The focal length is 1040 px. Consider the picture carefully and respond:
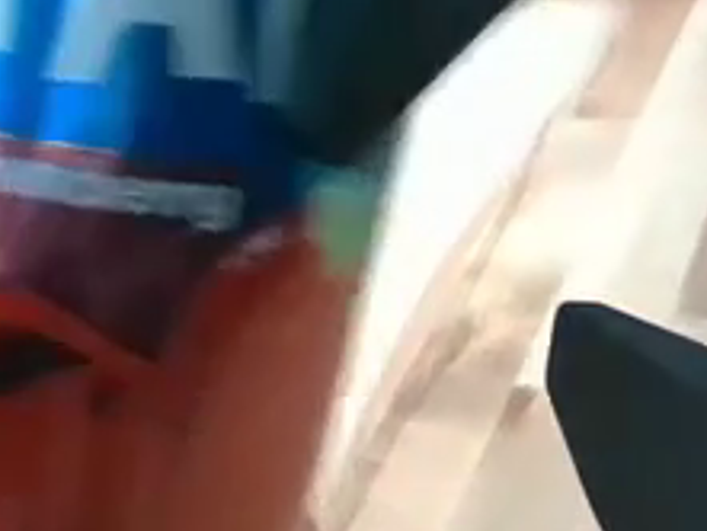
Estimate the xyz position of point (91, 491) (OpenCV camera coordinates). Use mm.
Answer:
(-29, 25, 113)

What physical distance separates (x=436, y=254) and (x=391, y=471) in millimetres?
123

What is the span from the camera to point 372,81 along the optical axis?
10.7 cm

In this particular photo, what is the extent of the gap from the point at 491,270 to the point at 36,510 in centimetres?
36.6

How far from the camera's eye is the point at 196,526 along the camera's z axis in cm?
11.9

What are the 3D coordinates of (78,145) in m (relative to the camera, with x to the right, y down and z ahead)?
(-0.028, -0.012, 0.104)

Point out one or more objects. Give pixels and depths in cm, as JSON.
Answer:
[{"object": "red can", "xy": [132, 126], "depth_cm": 10.3}]

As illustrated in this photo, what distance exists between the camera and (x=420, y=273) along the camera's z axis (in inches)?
18.90

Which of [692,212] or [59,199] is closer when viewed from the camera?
[59,199]

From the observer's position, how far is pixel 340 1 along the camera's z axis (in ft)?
0.335

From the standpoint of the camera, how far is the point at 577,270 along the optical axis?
0.451 meters

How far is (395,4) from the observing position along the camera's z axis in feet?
0.339

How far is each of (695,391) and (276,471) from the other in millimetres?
51

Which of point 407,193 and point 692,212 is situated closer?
point 692,212

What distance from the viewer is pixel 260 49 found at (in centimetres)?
10.4

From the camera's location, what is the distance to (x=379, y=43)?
0.344 feet

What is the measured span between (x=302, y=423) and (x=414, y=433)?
0.287 metres

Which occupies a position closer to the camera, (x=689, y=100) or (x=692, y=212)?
(x=692, y=212)
